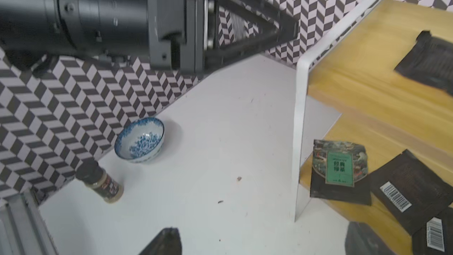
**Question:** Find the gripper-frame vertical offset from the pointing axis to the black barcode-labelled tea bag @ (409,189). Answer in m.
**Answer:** down by 0.143 m

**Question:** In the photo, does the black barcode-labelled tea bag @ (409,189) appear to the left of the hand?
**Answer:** no

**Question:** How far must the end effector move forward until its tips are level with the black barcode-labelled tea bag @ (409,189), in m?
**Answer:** 0.161 m

